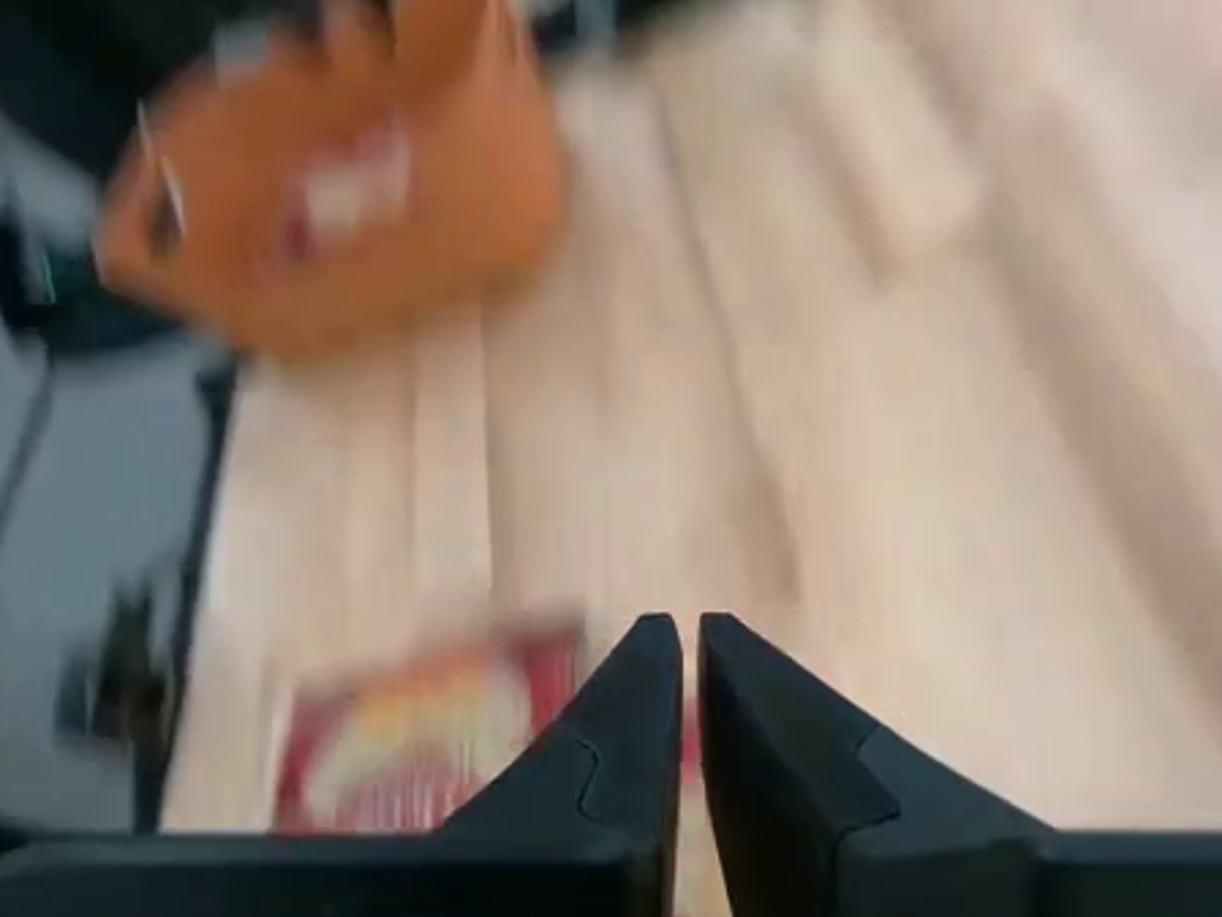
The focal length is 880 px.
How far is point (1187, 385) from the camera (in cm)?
32.5
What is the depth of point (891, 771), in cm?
6.6
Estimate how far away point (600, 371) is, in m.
0.462
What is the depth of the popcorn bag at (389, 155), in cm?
54.4
